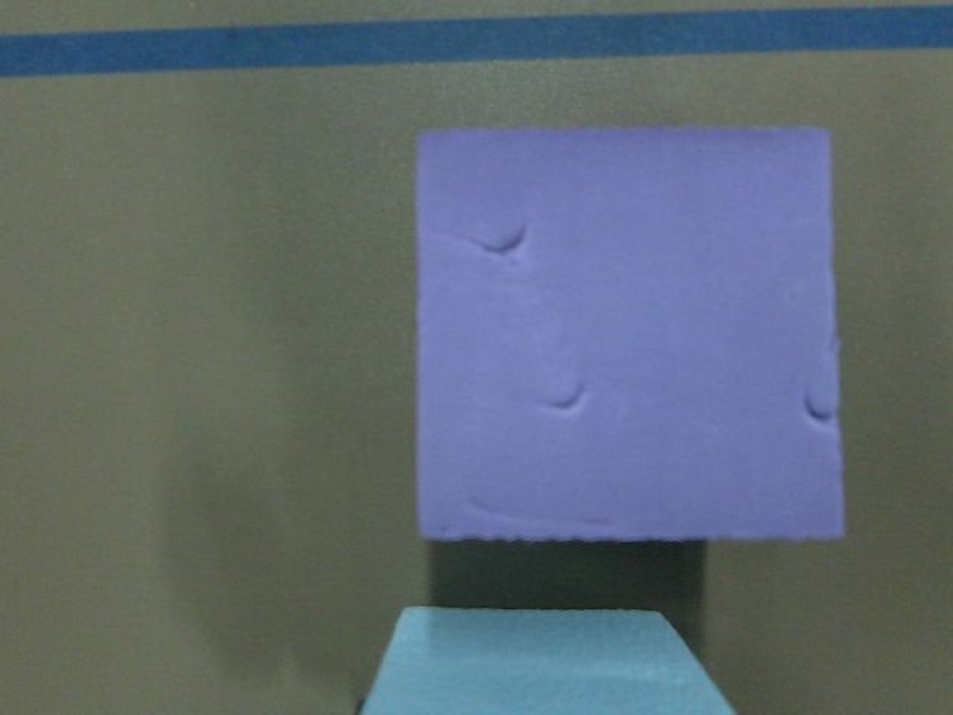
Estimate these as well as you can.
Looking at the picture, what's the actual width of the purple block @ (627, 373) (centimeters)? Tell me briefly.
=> The purple block @ (627, 373) is approximately 6.0 centimetres in width.
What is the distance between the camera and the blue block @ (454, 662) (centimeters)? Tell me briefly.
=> The distance between the lens and the blue block @ (454, 662) is 12.6 centimetres.
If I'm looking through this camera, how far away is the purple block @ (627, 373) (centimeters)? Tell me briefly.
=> The purple block @ (627, 373) lies at roughly 9.9 centimetres from the camera.
